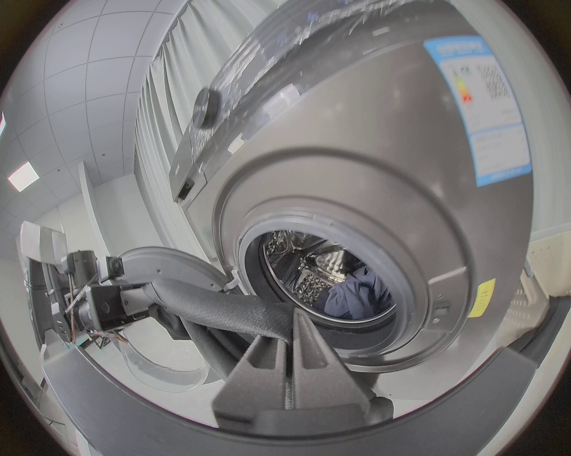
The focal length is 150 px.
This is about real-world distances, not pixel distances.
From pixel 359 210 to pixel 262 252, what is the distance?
26.9 centimetres

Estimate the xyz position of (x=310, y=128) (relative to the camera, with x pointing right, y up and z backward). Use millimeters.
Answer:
(22, 86, -120)

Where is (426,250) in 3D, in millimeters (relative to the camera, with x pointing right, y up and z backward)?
(131, -22, -112)

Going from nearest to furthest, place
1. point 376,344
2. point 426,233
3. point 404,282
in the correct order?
point 426,233 < point 404,282 < point 376,344

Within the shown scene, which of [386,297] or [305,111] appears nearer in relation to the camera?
[305,111]

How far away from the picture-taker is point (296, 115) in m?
0.120

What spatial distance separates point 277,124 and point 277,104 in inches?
0.78

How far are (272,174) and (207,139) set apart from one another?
0.372 feet

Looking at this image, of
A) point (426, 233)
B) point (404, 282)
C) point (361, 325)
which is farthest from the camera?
point (361, 325)

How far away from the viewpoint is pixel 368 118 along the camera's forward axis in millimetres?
93

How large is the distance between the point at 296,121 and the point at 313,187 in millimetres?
66

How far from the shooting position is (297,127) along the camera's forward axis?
125 mm

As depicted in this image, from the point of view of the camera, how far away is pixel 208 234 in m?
0.337

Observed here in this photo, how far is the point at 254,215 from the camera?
0.742 ft

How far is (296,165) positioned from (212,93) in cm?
14.8

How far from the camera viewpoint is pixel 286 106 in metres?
0.119

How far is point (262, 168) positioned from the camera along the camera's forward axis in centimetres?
17.6

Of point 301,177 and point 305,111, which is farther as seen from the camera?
point 301,177

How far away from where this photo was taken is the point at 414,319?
0.138 metres

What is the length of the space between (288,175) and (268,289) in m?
0.305

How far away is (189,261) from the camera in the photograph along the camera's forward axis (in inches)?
12.26

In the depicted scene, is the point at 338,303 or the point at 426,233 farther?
the point at 338,303

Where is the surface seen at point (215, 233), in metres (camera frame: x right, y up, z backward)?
(-0.151, -0.014, -0.313)
